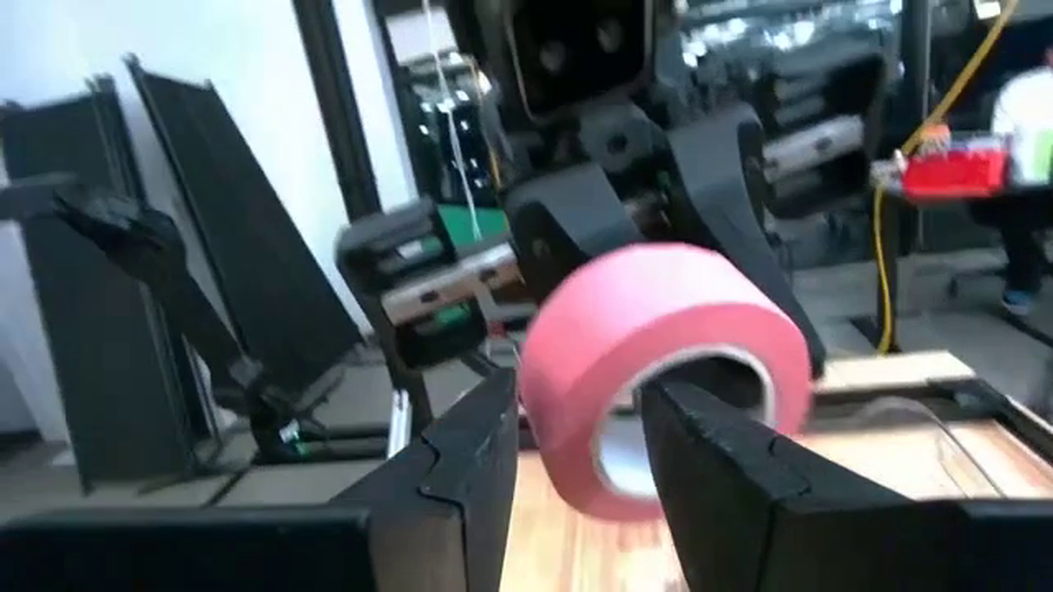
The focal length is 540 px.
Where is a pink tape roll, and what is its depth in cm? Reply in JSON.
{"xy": [660, 306], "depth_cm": 9.1}
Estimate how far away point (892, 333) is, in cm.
248.7
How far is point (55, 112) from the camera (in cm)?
216.7
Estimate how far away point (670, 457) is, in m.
0.09
